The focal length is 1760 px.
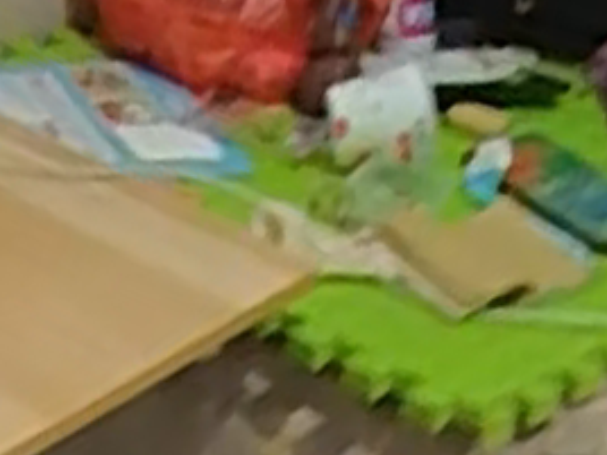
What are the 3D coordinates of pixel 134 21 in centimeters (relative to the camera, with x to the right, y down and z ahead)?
(-14.9, -18.2, 155.1)

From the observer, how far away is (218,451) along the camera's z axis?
1208 millimetres

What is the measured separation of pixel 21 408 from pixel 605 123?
0.679 metres

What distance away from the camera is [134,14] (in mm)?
1553

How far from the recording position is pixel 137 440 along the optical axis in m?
1.239

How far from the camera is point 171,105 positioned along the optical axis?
1.430 metres

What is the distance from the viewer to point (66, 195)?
3.981 feet

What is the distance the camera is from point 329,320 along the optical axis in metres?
1.167

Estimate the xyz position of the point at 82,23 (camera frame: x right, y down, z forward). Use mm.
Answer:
(-200, -185, 1588)

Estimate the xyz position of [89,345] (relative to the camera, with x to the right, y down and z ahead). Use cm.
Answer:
(-12.4, 6.8, 101.2)

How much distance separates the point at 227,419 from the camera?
47.24 inches

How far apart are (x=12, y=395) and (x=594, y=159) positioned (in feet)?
2.097

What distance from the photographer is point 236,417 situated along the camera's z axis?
1.196 meters

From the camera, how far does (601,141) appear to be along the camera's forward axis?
1.474m
